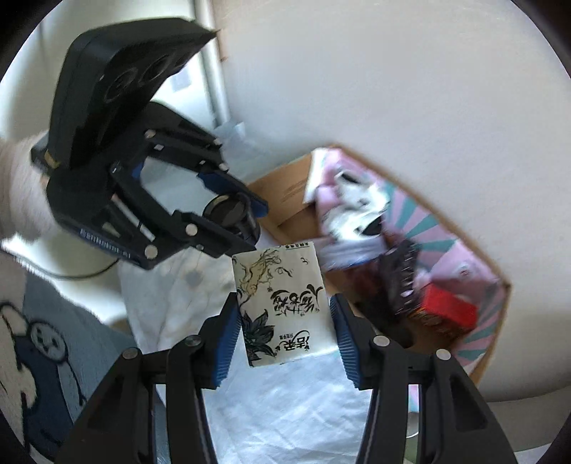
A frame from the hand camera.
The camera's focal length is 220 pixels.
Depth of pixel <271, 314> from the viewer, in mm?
103 millimeters
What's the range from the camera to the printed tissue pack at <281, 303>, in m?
0.105 meters
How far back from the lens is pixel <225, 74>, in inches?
16.3 inches
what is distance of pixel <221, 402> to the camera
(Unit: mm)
212 millimeters
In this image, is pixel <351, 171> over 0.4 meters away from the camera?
No
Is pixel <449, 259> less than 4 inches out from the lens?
No
